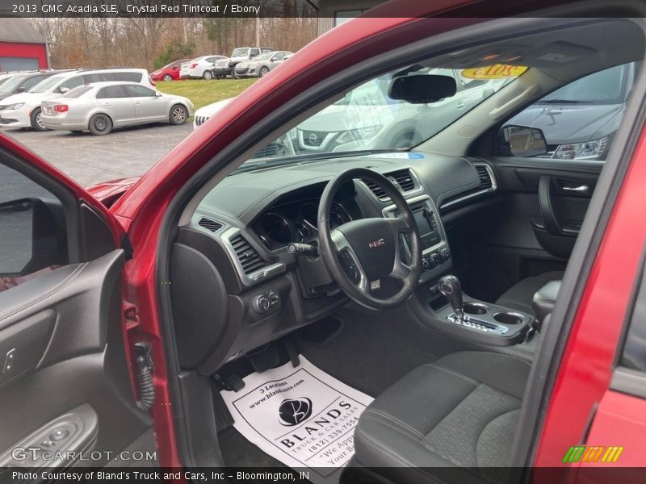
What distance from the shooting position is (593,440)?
837mm

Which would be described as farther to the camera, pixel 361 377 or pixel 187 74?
pixel 187 74

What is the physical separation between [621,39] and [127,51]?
25690 mm

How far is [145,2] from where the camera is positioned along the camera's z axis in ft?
10.3

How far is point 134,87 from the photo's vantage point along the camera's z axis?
1502 cm

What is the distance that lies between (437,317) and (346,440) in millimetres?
783

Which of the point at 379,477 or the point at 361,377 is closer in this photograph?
the point at 379,477

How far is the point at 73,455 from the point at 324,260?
3.25 ft

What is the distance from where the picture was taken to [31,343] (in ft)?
4.24

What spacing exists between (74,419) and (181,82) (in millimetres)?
28444

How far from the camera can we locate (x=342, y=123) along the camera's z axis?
3.22m

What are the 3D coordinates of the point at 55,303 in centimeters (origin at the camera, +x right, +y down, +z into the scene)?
(-67, 15, 135)

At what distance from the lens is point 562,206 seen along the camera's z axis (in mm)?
3029

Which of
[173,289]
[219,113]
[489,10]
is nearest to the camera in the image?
[489,10]

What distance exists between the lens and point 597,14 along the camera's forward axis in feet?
3.35

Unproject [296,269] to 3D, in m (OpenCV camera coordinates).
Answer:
(-0.10, 0.11, 2.17)

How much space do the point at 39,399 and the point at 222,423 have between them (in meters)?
0.98

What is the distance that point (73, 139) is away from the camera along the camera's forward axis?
14000mm

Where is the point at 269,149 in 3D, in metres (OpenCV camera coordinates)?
(-0.26, -0.45, 2.63)

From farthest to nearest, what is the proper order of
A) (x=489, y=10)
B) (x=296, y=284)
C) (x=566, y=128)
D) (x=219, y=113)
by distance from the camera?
1. (x=566, y=128)
2. (x=296, y=284)
3. (x=219, y=113)
4. (x=489, y=10)

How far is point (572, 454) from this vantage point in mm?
864

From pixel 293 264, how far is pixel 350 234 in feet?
0.86

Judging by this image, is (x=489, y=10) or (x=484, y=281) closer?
(x=489, y=10)
